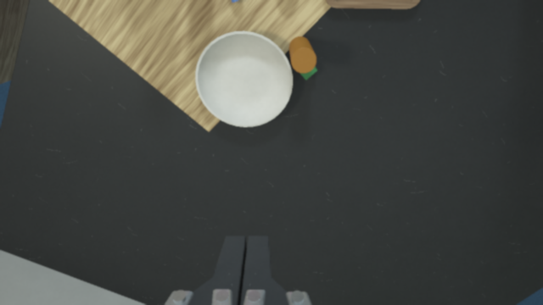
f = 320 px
(1) Q: in the gripper frame, how should the end effector translate to align with the cylinder seen at (302, 55), in centimetres? Reply in plain English.
Solution: 4.1 cm right and 3.2 cm up.
(2) How big is the sideways gap from the hand to the bowl seen at (243, 79), and which way, in centimetres? Reply in plain English.
Solution: That's 3.4 cm left.
(3) how far in front of the tool tip is the bowl seen at (243, 79), along the approach
Report lengths in centimetres. Reply in plain English.
Solution: Approx. 33.2 cm.
(4) what in-plane offset gets the end effector aligned with the spot at (231, 22) in the wrist cam view
Report lengths in centimetres. Reply in plain English.
Solution: 4.8 cm left and 5.8 cm up, roughly.
